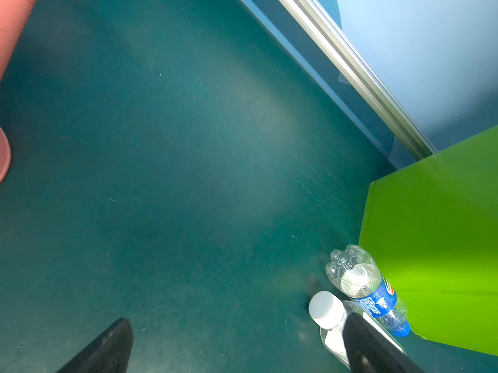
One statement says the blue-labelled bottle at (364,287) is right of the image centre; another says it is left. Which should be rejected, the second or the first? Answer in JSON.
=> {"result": "the second"}
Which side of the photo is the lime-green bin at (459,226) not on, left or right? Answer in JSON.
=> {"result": "left"}
